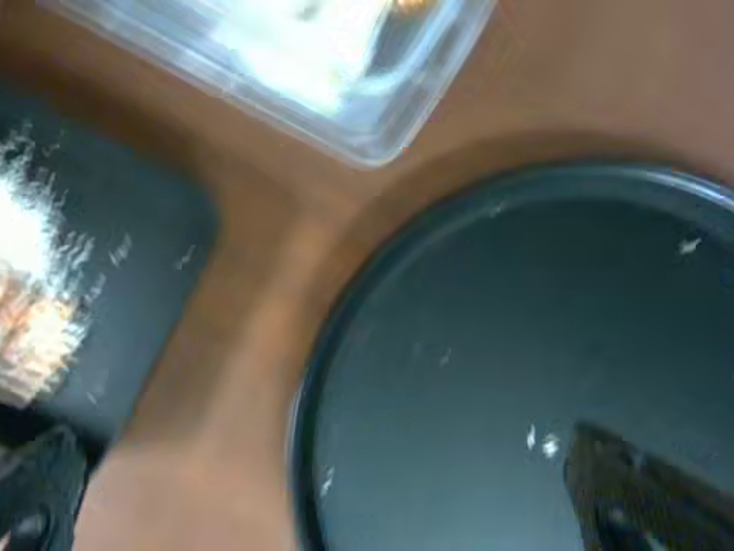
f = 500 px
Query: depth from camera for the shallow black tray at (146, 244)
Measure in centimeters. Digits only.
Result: 30.4
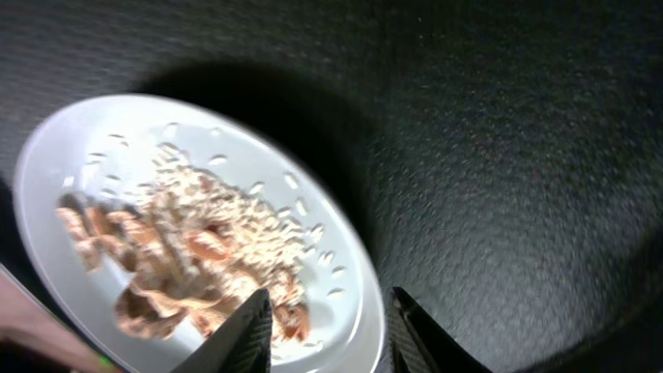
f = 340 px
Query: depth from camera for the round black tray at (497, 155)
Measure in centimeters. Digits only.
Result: 11.5
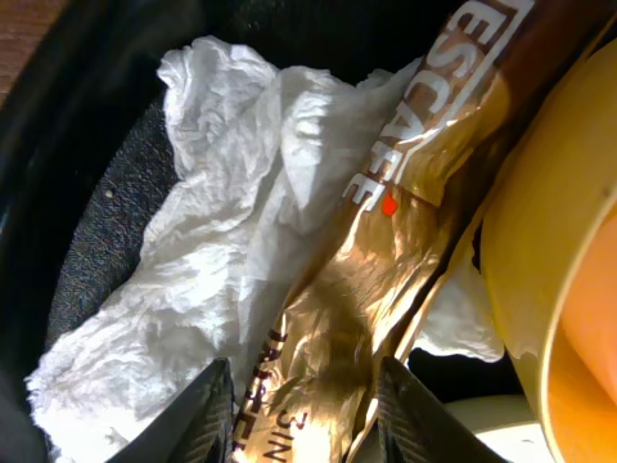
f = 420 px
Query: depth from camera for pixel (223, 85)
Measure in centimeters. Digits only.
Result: 8.9
